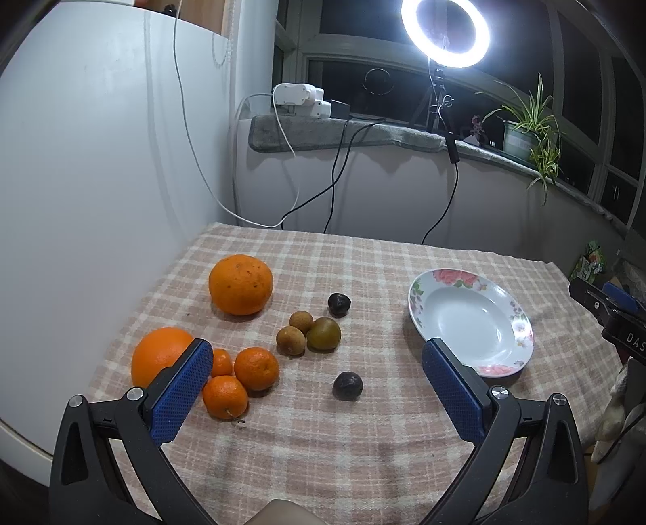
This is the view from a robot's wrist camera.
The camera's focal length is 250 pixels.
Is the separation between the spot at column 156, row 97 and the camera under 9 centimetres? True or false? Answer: False
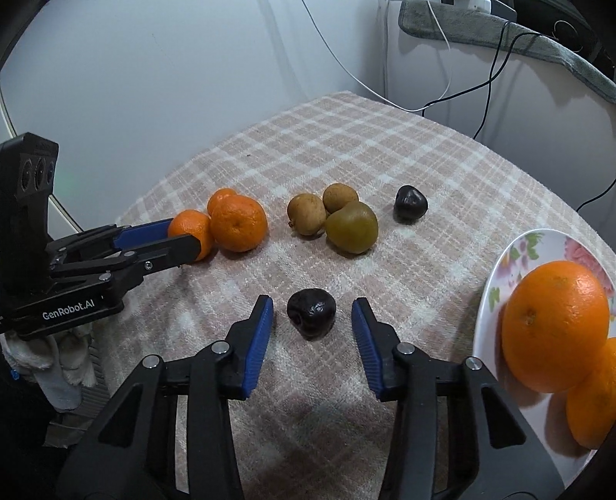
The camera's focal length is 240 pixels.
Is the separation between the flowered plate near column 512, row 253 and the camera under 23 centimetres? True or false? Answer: True
